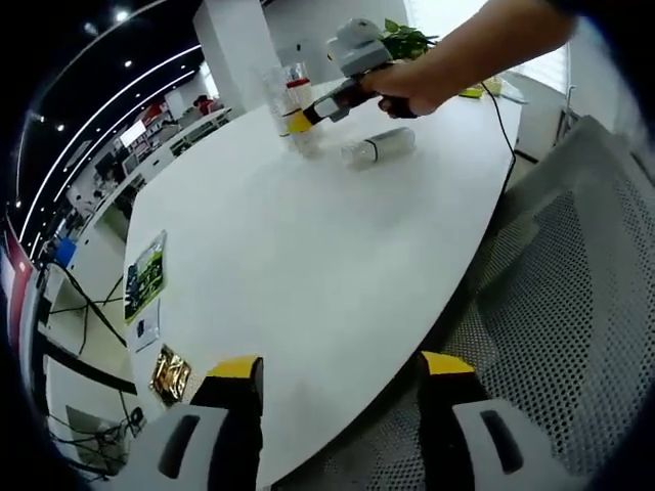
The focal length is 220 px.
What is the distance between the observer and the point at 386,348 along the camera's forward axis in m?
0.14

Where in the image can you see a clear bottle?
(377, 148)

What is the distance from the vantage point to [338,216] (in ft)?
0.75

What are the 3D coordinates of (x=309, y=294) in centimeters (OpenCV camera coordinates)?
(-2.4, 2.9, 17.9)

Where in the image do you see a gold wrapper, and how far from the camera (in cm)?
(170, 375), 14.8 cm

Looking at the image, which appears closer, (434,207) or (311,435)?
(311,435)

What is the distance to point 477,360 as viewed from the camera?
117 millimetres

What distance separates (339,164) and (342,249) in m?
0.16

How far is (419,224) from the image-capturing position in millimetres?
200

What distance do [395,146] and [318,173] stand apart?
4.68 inches

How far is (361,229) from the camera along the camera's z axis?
210 millimetres

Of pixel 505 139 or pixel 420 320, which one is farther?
pixel 505 139

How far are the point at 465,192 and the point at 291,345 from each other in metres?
0.24

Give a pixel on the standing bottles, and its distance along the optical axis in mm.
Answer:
[287, 97], 283 mm

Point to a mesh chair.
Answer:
(558, 317)

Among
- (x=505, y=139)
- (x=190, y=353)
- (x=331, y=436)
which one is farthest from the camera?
(x=505, y=139)

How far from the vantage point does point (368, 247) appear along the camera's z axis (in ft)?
0.64

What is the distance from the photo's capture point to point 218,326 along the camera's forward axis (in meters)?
0.17

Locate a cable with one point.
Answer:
(501,125)

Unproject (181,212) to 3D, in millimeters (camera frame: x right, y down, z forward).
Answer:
(-307, -92, 337)

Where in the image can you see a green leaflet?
[144, 277]

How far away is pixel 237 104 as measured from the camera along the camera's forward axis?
196.6 cm

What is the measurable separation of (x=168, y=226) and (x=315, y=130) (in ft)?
1.10
